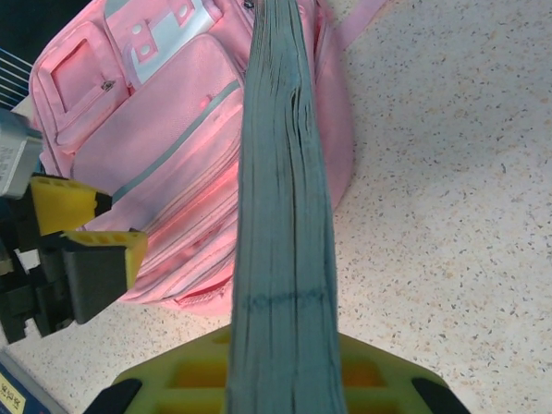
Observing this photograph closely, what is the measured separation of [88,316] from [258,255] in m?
0.21

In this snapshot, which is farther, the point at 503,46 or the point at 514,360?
the point at 503,46

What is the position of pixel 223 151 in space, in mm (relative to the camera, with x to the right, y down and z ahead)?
(-42, -44, 286)

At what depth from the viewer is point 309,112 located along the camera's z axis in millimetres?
79

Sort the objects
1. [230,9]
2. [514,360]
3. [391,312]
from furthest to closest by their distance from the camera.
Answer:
1. [230,9]
2. [391,312]
3. [514,360]

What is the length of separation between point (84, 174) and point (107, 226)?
0.08 meters

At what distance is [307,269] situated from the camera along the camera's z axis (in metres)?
0.06

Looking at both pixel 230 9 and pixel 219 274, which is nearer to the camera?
pixel 219 274

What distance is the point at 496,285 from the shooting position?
0.26 meters

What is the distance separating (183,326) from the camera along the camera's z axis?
376 millimetres

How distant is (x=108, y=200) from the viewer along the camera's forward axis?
309 mm

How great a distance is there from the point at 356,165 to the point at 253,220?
0.27 m

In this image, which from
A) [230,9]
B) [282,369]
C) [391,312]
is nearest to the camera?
[282,369]

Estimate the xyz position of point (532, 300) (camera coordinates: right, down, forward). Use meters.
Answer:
(0.174, 0.064, 0.247)

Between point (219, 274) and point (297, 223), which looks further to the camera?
point (219, 274)

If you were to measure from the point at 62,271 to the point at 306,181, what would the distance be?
0.20 meters

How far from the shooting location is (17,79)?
2.026ft

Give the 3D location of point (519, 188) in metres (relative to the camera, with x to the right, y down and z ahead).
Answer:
(0.176, -0.013, 0.263)

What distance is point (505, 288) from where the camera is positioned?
0.26 metres

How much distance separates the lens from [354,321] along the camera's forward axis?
0.978ft

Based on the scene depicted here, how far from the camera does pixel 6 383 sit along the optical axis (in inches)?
18.82

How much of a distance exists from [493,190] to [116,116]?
348 millimetres

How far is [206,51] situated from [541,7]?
270 millimetres
